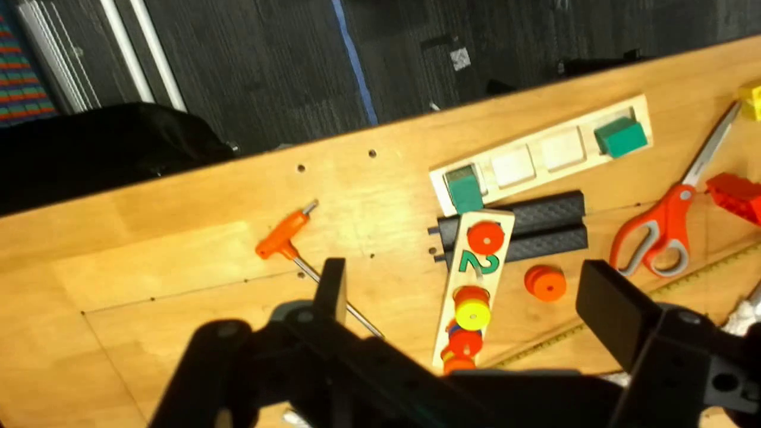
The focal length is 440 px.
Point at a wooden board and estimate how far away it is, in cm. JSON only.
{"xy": [556, 152], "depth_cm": 44.5}
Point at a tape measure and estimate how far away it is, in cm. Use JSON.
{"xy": [511, 357], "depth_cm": 53.5}
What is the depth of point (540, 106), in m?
0.43
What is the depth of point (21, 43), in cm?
122.4
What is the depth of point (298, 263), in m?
0.51
